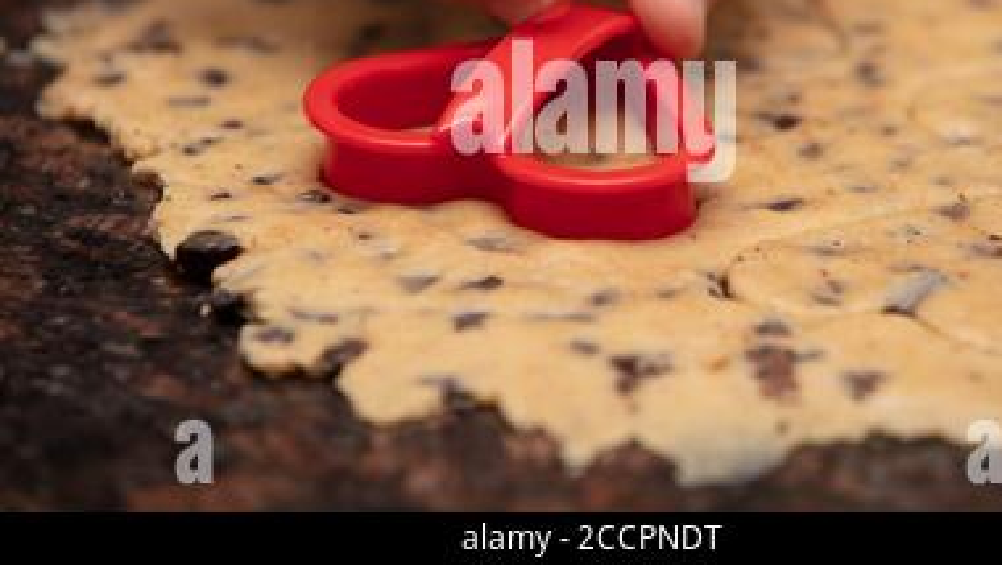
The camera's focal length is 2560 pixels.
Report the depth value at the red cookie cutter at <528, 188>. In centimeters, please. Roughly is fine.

about 36 cm

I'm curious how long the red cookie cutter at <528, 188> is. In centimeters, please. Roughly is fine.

about 6 cm

